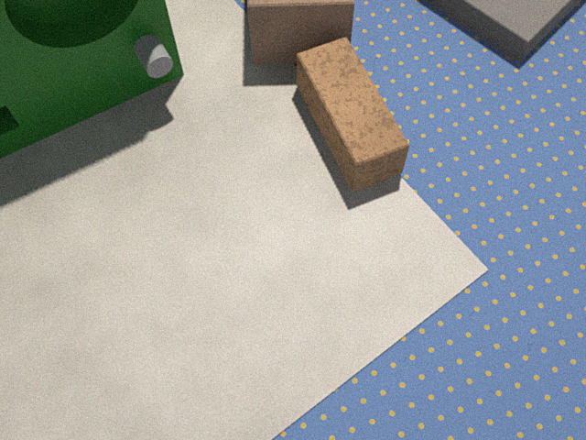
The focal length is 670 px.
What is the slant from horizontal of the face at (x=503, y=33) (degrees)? 90
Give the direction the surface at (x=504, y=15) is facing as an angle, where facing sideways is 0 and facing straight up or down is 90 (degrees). 90
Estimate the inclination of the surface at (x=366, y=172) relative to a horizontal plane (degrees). 90
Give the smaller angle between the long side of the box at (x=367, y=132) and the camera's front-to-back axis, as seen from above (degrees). 22
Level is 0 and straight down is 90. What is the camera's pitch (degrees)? 65
